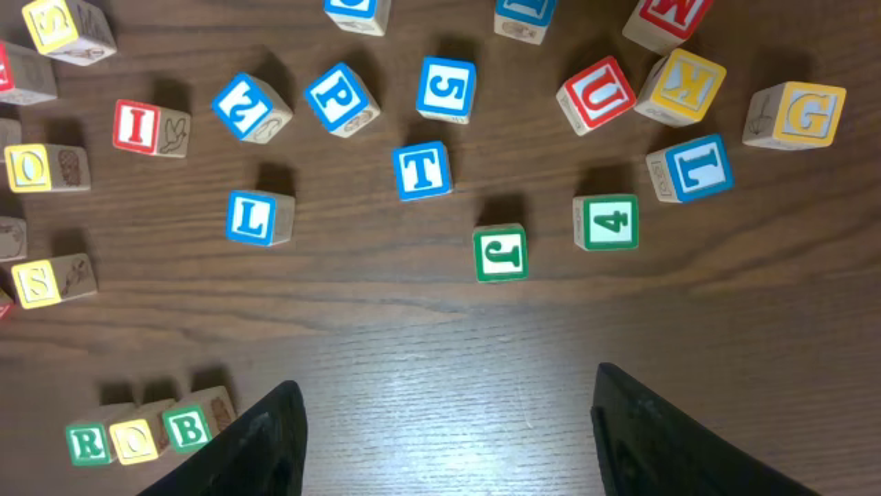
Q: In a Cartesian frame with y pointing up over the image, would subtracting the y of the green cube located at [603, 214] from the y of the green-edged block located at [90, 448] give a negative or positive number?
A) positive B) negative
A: B
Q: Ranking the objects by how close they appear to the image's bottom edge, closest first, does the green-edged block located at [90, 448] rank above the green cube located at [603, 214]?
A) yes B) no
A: A
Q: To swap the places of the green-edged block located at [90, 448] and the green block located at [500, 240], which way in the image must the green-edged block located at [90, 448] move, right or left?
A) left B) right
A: B
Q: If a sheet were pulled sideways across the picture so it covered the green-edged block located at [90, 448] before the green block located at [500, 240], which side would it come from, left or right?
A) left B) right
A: A
